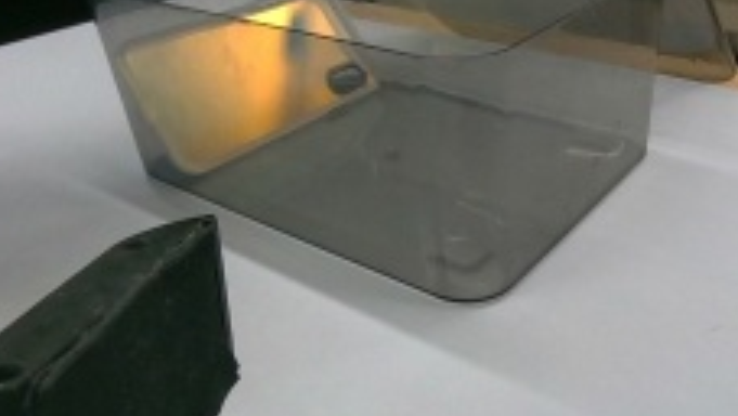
**Question:** Assess if pixel (125, 394) is at a larger distance from the camera than pixel (212, 193). (Y/N)
**Answer:** N.

**Question:** Distance between pixel (138, 385) and pixel (642, 203) please
Tell me briefly.
**Answer:** The 3D distance between pixel (138, 385) and pixel (642, 203) comes to 11 inches.

**Question:** What depth would a depth sensor at the camera report for pixel (47, 66)? Tell me briefly.
**Answer:** The range from the camera to pixel (47, 66) is 22 inches.

**Question:** Is the separation between pixel (138, 385) and the camera under 5 inches? (Y/N)
**Answer:** Y.

**Question:** Pixel (642, 203) closer than 5 inches to the lens? (Y/N)
**Answer:** N.

